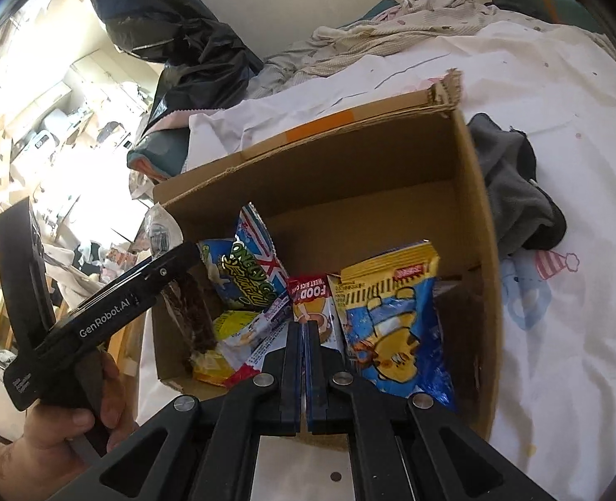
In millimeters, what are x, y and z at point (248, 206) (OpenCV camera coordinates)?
(-53, -40, 221)

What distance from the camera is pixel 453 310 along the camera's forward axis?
0.557 feet

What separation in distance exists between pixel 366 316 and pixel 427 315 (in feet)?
0.122

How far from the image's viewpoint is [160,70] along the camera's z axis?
2536 millimetres

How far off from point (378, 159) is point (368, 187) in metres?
0.047

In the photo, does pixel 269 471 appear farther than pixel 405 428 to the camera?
Yes

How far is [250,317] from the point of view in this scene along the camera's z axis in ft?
0.758

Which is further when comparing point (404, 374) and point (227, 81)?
point (227, 81)

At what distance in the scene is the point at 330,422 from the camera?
63 mm

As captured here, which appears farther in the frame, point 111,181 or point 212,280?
point 111,181

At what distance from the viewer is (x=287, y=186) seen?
0.210 meters

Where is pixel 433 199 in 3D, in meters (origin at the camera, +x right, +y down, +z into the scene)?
(0.107, -0.044, 0.196)

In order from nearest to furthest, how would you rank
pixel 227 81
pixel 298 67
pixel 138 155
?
pixel 138 155
pixel 227 81
pixel 298 67

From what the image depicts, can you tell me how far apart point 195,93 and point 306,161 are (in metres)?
0.646

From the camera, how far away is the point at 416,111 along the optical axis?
11.4 centimetres

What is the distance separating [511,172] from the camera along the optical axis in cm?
16.5

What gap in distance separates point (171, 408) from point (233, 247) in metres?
0.170

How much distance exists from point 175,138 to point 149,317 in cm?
40.6

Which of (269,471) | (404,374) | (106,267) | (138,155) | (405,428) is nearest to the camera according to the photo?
(405,428)

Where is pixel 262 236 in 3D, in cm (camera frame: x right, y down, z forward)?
(-4.0, -1.2, 22.4)

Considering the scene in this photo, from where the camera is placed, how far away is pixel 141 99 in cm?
222.4

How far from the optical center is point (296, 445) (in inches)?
7.44

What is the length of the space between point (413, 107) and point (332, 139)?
18.2 centimetres
